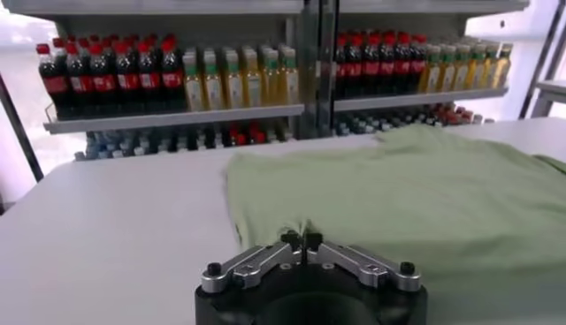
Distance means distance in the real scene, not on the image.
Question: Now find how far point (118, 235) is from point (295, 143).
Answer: 36 cm

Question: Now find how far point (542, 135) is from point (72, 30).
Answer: 157 cm

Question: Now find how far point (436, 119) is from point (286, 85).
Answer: 76 cm

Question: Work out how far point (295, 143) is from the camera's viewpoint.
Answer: 61 cm

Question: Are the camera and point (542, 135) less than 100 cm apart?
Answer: Yes

